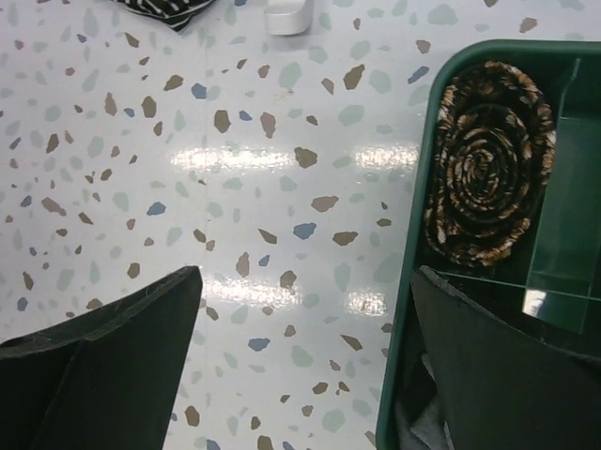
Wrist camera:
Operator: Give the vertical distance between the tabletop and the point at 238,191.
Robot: Its height is 0 mm.
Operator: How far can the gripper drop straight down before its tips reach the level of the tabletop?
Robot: I'd estimate 135 mm.
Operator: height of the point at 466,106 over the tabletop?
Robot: Its height is 58 mm.
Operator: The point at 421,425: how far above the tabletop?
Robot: Its height is 65 mm.
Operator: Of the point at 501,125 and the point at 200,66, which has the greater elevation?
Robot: It's the point at 501,125.
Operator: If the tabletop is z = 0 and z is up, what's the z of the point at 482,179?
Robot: Its height is 40 mm.
